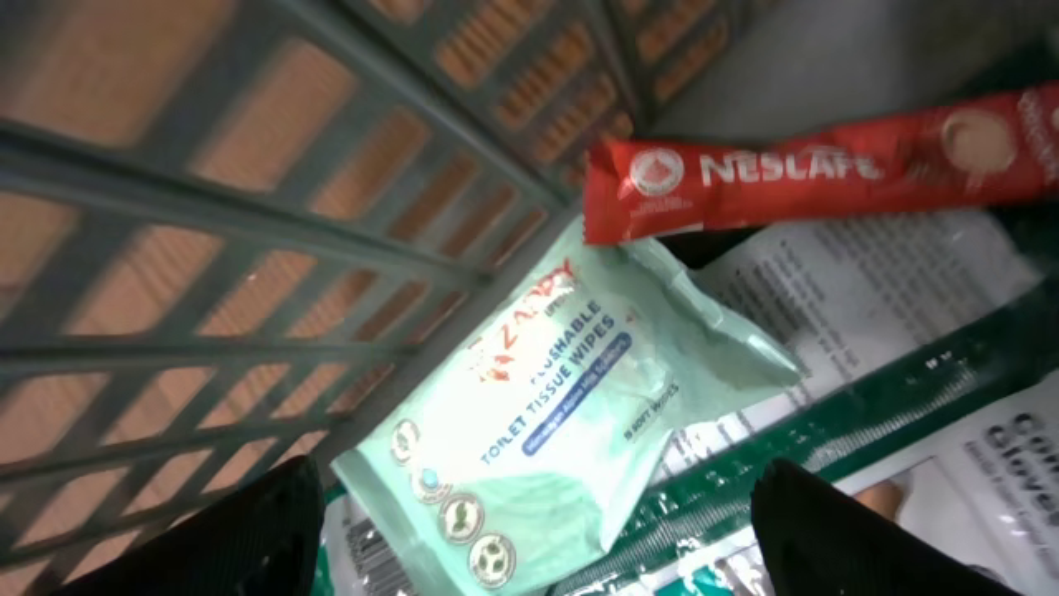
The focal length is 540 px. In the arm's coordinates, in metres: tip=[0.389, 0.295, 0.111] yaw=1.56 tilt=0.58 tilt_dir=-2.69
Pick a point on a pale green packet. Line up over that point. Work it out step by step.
Pale green packet: at (498, 474)
Where the gripper would land: (587, 431)
Gap right in the image ≈ -0.026 m
Gap up in the image ≈ -0.013 m
Image right, in the arm's axes = (cos(yaw), sin(yaw)) = (cos(1.56), sin(1.56)) = (0.011, 1.000)
Image up, in the arm's axes = (-sin(yaw), cos(yaw)) = (-1.000, 0.011)
Move = gap right × image right + gap up × image up = -0.026 × (0.011, 1.000) + (-0.013) × (-1.000, 0.011) = (0.013, -0.026) m
New position = tip + move = (0.389, 0.295) + (0.013, -0.026) = (0.402, 0.269) m
Length of the move = √(0.013² + (-0.026)²) = 0.029 m
Lined up before moving (within 0.02 m)? 0.029 ≥ 0.02, so no
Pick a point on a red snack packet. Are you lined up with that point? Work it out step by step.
Red snack packet: at (968, 154)
Where the gripper would land: (587, 431)
Gap right in the image ≈ 0.098 m
Gap up in the image ≈ 0.076 m
Image right, in the arm's axes = (cos(yaw), sin(yaw)) = (cos(1.56), sin(1.56)) = (0.011, 1.000)
Image up, in the arm's axes = (-sin(yaw), cos(yaw)) = (-1.000, 0.011)
Move = gap right × image right + gap up × image up = 0.098 × (0.011, 1.000) + 0.076 × (-1.000, 0.011) = (-0.075, 0.099) m
New position = tip + move = (0.389, 0.295) + (-0.075, 0.099) = (0.314, 0.394) m
Length of the move = √((-0.075)² + 0.099²) = 0.124 m
Lined up (within 0.02 m)? 0.124 ≥ 0.02, so no
